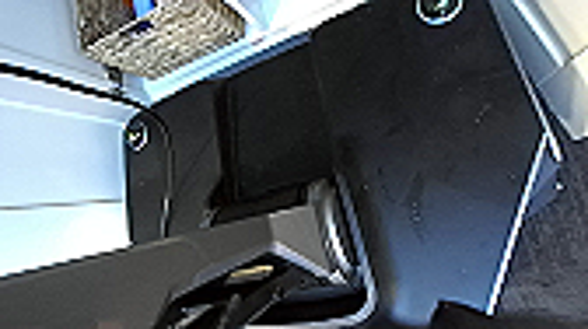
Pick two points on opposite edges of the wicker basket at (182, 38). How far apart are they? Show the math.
True span ≈ 34.7 cm
Endpoints: (82, 38), (239, 38)
Span in the image = 239 - 82 = 157 px
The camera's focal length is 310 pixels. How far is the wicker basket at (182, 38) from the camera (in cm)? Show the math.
Distance from the camera = focal length · true span / span in the image = 310 · 34.7 / 157 = 68.5 cm
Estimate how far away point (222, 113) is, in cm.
53.6
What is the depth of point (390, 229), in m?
0.376
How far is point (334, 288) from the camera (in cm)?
41.2
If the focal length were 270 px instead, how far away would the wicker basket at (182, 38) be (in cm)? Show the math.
Distance from the camera = focal length · true span / span in the image = 270 · 34.7 / 157 = 59.7 cm
